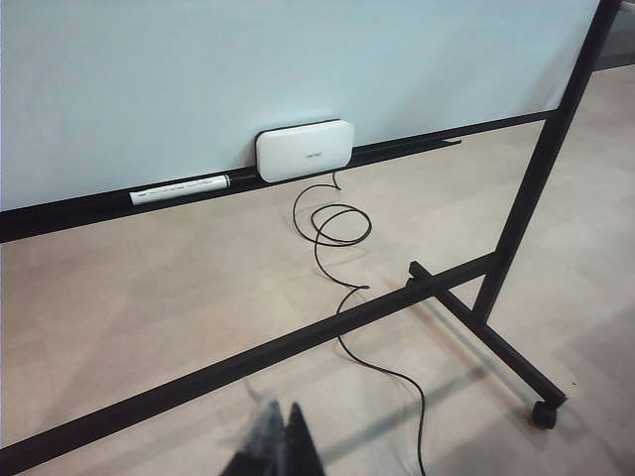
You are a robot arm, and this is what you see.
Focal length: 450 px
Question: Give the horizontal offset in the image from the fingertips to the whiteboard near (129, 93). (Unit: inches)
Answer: left by 7.2 inches

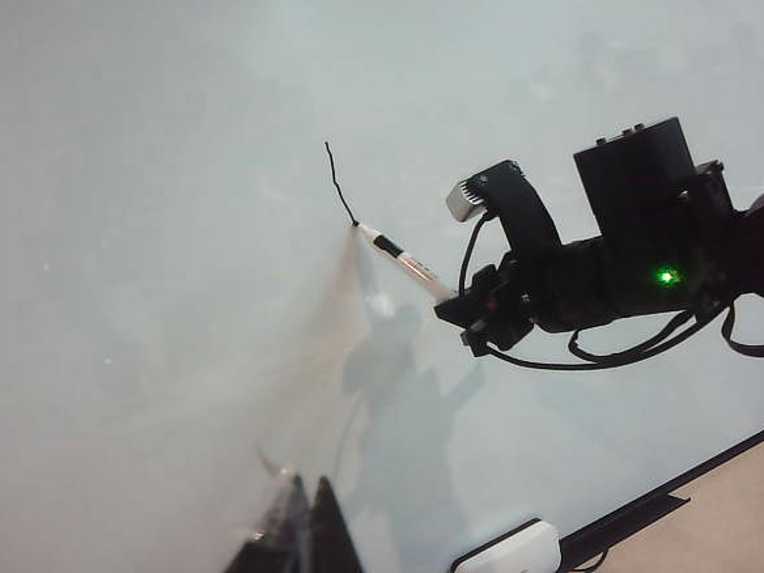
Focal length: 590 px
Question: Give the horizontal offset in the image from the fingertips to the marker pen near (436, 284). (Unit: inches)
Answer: right by 2.7 inches

